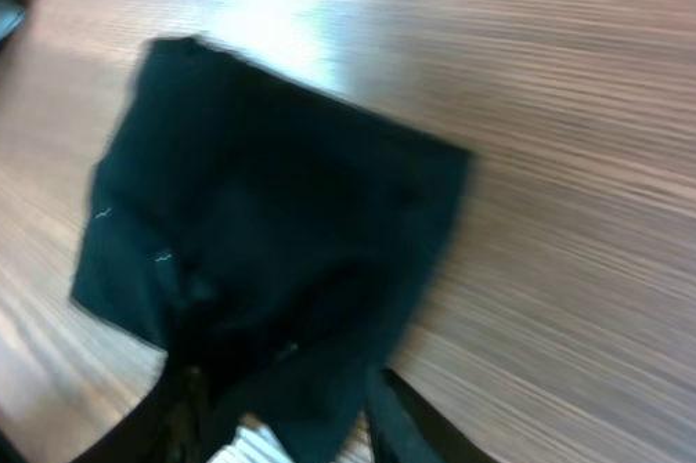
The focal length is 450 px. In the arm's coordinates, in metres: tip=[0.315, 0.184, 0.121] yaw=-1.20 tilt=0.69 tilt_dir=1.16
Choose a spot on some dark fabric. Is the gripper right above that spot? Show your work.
Dark fabric: at (277, 201)
Where the gripper would land: (431, 307)
Gap right in the picture ≈ -0.065 m
Gap up in the picture ≈ 0.050 m
Picture right, in the arm's axes = (cos(yaw), sin(yaw)) = (cos(-1.20), sin(-1.20)) = (0.362, -0.932)
Picture up, in the arm's axes = (-sin(yaw), cos(yaw)) = (0.932, 0.362)
Move = gap right · picture right + gap up · picture up = -0.065 · (0.362, -0.932) + 0.050 · (0.932, 0.362) = (0.023, 0.079) m
New position = tip + move = (0.315, 0.184) + (0.023, 0.079) = (0.338, 0.263) m
Distance to move = √(0.023² + 0.079²) = 0.082 m
Lined up (within 0.02 m)? 0.082 ≥ 0.02, so no
